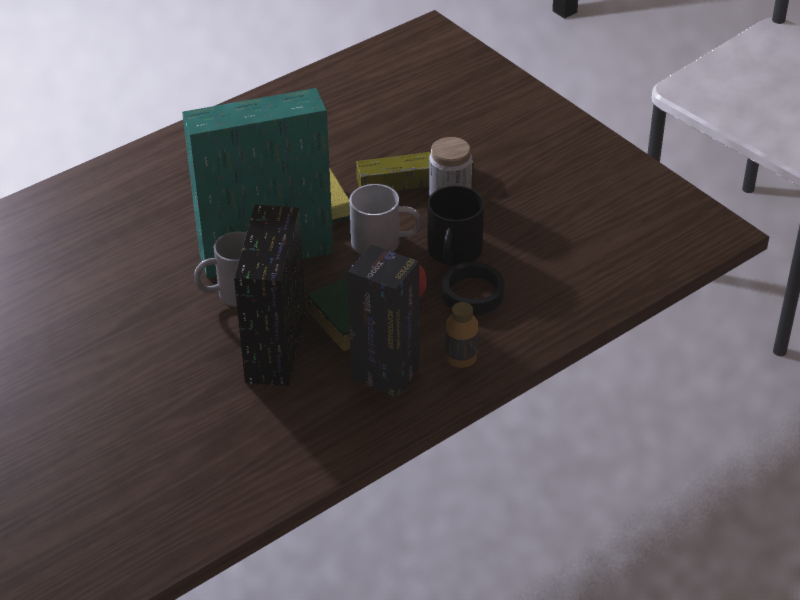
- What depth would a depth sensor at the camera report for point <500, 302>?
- That's 243 cm.
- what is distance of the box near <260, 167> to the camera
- I'd estimate 237 cm.
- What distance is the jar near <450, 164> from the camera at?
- About 254 cm from the camera.
